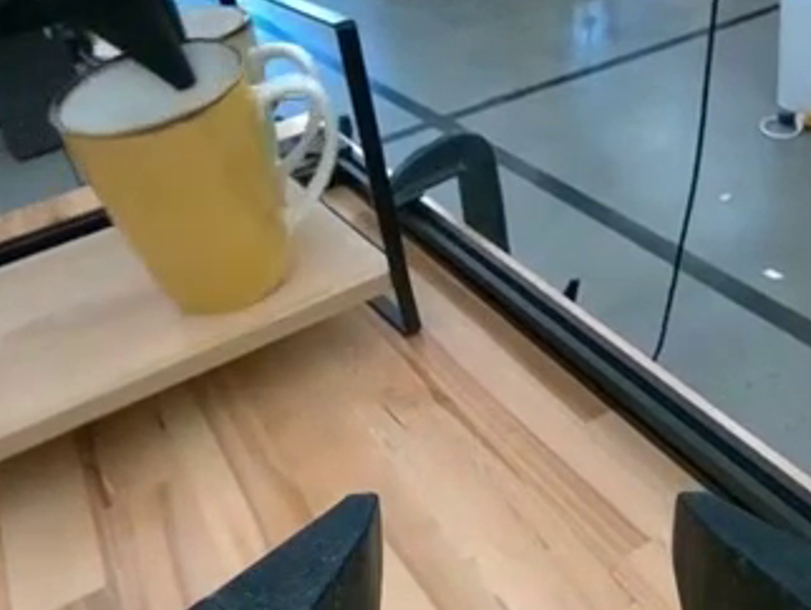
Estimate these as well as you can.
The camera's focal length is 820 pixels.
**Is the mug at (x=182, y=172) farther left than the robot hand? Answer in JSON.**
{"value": true}

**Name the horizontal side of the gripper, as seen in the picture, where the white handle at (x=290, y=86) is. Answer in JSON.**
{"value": "left"}

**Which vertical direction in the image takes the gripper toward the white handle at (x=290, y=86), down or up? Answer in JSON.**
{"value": "up"}

